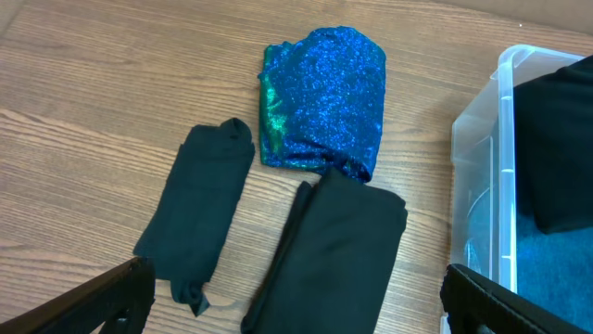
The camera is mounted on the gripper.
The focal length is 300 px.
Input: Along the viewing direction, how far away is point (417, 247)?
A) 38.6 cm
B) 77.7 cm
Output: A)
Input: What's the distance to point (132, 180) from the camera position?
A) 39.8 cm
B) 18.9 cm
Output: A)
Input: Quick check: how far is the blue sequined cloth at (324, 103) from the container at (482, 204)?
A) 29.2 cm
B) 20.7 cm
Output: B)
